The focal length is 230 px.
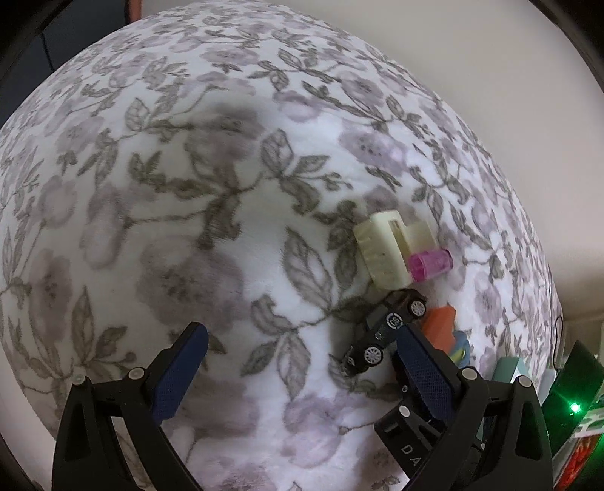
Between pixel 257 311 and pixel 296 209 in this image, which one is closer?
pixel 257 311

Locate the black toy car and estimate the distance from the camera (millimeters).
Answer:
[378,340], 124 millimeters

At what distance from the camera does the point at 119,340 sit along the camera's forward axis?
0.108 m

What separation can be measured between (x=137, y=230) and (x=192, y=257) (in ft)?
0.151

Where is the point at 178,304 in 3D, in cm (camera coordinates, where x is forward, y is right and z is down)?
(12.5, -7.4, 2.7)

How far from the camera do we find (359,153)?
0.618 ft

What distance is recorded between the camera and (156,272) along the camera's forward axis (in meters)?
0.125

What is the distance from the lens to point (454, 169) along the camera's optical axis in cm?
23.0

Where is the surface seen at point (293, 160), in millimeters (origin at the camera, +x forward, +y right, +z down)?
(167, -6, -76)

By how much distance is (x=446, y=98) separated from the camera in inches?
11.45

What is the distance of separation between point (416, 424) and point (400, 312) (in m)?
0.070

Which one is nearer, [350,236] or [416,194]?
[350,236]

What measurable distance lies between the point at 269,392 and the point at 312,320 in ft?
0.179

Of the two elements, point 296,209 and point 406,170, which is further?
point 406,170

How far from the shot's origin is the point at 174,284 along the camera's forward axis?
127mm

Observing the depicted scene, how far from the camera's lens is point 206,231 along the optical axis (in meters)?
0.140

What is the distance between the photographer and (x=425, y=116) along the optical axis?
0.247 m

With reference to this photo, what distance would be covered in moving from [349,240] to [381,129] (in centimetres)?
14.3
